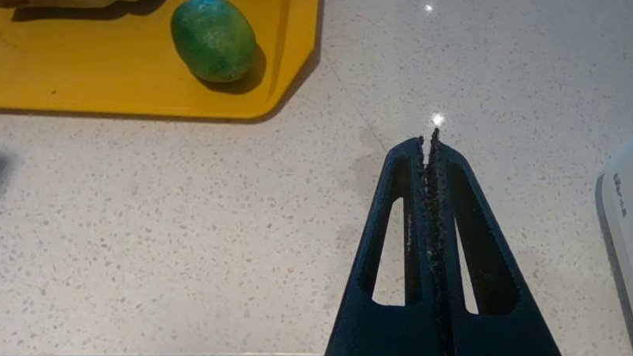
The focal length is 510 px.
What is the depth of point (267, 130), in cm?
40.9
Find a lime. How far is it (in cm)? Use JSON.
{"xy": [210, 27], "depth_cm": 38.9}
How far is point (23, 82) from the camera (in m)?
0.423
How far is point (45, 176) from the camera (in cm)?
38.0
